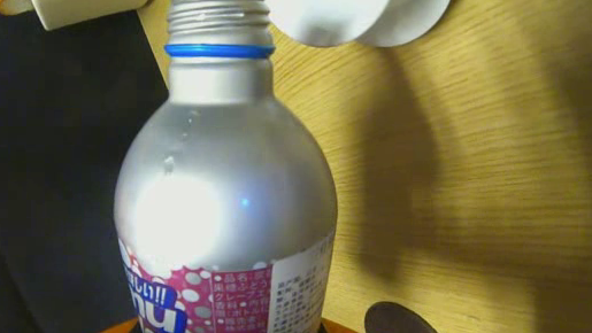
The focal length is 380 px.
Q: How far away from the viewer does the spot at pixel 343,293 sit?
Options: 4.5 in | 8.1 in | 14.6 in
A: 14.6 in
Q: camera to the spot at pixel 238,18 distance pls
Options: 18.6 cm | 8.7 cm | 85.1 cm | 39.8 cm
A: 8.7 cm
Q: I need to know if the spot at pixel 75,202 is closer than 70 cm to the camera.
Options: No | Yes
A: Yes
